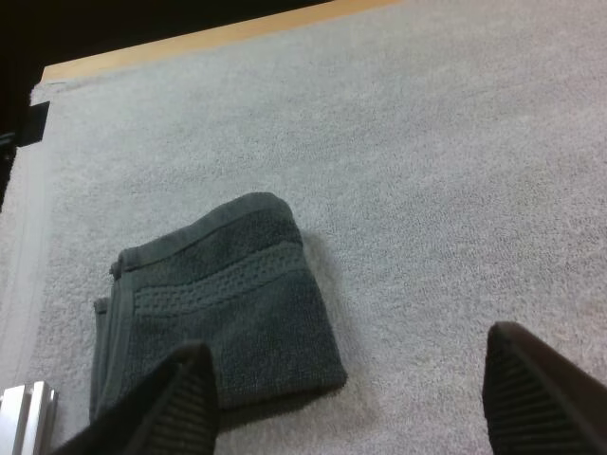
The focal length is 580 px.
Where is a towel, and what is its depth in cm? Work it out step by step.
Location: (226, 283)
Endpoints: (97, 331), (316, 286)
Size in pixels = √((316 - 97)² + (331 - 286)²) = 224 px
True size ≈ 12.7 cm
Distance = focal length · true size / size in pixels = 580 · 12.7 / 224 = 32.9 cm
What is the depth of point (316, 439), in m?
0.284
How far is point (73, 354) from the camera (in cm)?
34.0
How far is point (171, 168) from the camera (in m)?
0.438
